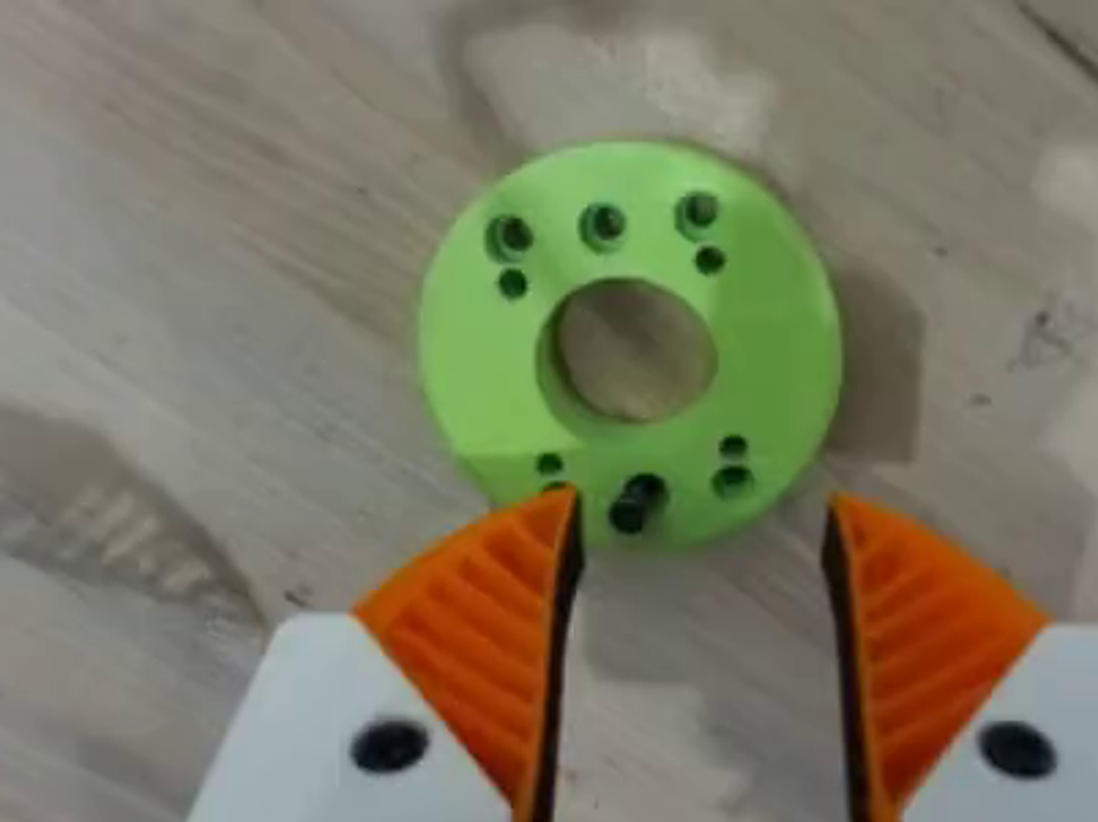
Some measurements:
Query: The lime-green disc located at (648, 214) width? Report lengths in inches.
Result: about 3.4 in
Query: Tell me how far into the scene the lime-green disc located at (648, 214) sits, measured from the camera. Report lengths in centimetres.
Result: about 19.3 cm
